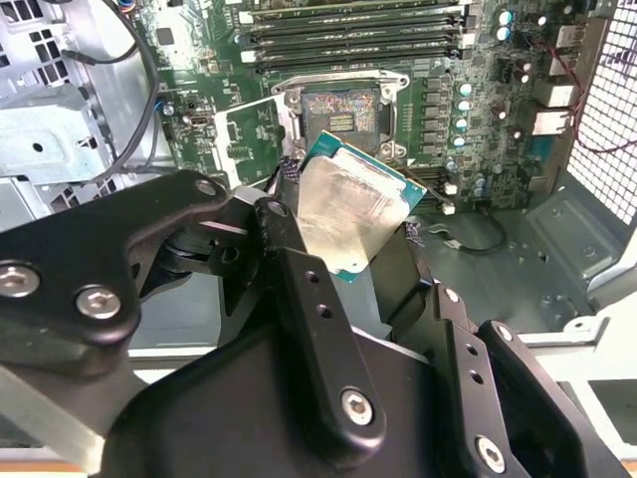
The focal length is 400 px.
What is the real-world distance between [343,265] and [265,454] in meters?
0.106

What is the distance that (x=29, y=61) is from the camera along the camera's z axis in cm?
26.1

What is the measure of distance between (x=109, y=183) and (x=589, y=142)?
37.6 cm

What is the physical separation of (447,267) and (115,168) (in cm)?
25.1

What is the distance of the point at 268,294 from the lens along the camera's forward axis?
89mm

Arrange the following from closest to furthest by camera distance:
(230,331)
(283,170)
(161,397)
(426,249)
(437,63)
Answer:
(161,397) → (230,331) → (283,170) → (437,63) → (426,249)

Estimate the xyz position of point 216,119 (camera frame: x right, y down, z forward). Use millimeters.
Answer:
(-67, -78, 264)

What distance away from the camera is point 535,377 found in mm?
96

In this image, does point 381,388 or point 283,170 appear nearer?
point 381,388

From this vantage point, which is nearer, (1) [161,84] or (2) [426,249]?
(1) [161,84]

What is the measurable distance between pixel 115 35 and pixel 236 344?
0.306 metres

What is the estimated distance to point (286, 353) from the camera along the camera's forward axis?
74 millimetres

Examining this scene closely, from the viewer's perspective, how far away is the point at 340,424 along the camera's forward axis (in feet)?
0.191

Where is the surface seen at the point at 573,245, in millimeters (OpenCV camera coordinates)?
(167, 5, 254)

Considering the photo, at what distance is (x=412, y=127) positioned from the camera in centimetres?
31.1

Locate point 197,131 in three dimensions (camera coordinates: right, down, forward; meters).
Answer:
(-0.096, -0.085, 0.318)

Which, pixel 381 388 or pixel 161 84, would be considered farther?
pixel 161 84

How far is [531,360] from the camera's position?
103 mm

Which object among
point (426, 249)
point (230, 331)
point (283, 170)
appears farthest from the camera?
point (426, 249)

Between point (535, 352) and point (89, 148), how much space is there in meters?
0.300

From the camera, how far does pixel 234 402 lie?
0.061 m

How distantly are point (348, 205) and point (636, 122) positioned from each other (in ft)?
0.627

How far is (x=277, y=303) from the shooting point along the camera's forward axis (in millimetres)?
84
